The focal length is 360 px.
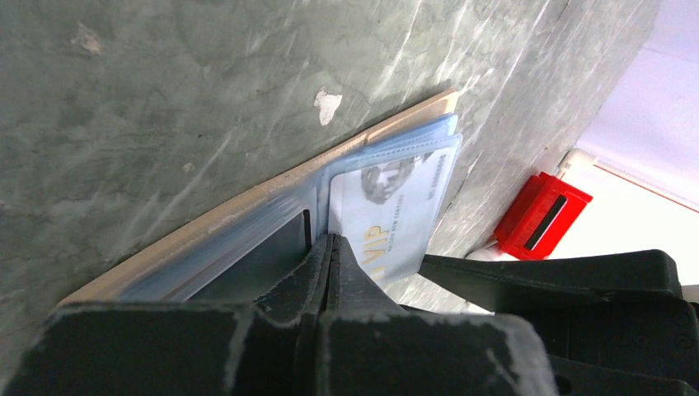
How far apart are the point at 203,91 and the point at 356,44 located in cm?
4.9

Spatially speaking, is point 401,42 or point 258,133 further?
point 401,42

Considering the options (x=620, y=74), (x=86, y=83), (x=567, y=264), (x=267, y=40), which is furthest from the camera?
(x=620, y=74)

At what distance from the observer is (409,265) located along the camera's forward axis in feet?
0.647

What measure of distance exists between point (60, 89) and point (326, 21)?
2.37 inches

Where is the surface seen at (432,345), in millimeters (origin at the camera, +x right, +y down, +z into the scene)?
(7, 13, 31)

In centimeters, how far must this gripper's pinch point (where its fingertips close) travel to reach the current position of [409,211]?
3.8

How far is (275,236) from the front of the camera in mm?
121

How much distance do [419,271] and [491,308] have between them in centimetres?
5.2

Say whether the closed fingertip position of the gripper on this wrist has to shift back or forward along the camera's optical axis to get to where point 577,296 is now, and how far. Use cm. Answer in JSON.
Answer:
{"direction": "forward", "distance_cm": 2.3}

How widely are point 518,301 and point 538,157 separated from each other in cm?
32.0

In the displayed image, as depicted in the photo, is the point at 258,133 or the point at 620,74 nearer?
the point at 258,133

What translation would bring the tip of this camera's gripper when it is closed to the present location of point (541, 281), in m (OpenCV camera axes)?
(0.104, 0.024, 0.030)

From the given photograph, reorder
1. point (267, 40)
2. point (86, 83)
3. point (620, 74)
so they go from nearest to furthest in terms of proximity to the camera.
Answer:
point (86, 83) → point (267, 40) → point (620, 74)

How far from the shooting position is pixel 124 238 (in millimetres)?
83

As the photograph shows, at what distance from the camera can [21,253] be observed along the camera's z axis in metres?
0.068

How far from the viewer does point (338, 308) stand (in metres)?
0.075

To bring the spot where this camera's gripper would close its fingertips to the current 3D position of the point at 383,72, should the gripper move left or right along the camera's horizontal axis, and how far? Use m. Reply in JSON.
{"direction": "right", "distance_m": 0.018}

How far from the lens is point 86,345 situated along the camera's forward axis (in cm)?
3.1

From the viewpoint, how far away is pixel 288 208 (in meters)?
0.120

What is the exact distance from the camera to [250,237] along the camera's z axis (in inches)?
4.42

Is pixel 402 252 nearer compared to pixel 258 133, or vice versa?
pixel 258 133

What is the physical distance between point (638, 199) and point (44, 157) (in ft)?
2.997

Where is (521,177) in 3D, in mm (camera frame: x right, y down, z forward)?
(218, -28, 446)

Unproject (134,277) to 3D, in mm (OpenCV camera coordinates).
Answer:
(-53, 19, 87)

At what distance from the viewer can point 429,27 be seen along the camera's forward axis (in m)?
0.126

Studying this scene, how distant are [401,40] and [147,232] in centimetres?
9.6
